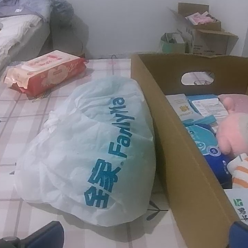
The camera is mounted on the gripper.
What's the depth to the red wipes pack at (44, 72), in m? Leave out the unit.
0.564
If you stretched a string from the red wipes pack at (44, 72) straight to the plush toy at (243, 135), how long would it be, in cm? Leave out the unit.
44.3
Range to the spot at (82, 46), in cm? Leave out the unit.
199.3
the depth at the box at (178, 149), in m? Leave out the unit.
0.267
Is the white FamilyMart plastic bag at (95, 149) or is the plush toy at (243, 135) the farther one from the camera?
plush toy
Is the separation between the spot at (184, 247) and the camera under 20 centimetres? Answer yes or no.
no
